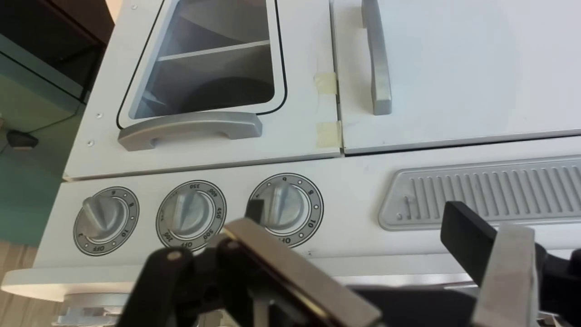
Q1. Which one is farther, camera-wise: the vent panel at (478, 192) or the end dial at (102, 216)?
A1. end dial

